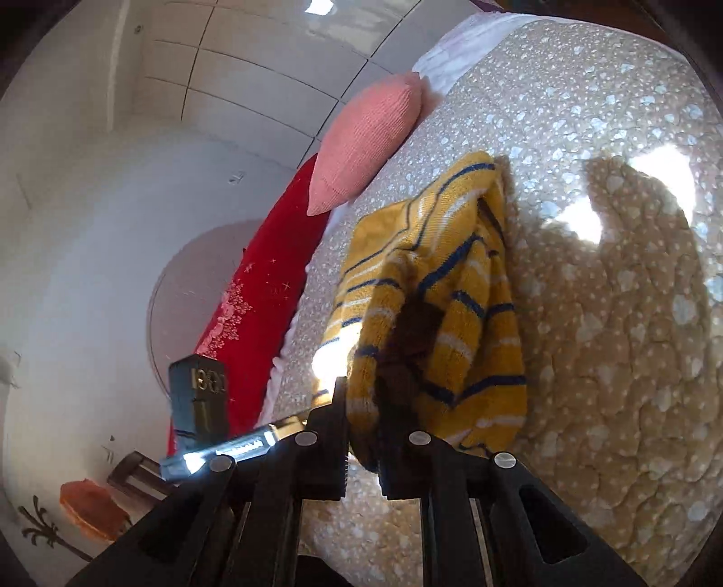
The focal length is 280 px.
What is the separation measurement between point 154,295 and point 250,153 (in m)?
1.558

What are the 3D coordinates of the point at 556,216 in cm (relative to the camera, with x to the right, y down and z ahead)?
(14.3, -6.8, 15.3)

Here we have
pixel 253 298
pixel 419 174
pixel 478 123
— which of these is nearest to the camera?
pixel 478 123

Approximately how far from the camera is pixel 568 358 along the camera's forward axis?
12.0cm

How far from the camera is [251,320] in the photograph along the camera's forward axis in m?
0.726

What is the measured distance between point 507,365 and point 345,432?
0.105 meters

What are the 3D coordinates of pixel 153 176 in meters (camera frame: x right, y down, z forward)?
(-1.580, -1.053, 1.555)

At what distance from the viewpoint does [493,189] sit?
0.625 ft

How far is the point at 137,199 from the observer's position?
4.747 ft

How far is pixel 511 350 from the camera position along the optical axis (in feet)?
0.462

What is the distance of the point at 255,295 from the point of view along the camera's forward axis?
74.5 cm

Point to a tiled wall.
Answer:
(225,67)

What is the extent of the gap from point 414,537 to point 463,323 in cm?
16.3

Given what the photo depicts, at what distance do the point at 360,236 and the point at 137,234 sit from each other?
73.90 inches

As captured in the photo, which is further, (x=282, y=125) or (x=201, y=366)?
(x=282, y=125)

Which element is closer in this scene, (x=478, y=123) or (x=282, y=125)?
(x=478, y=123)

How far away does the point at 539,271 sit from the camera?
15.7 cm

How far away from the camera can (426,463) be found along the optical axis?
0.067m

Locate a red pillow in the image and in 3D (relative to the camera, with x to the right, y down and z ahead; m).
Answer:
[253, 297], at (-0.287, -0.039, 0.743)
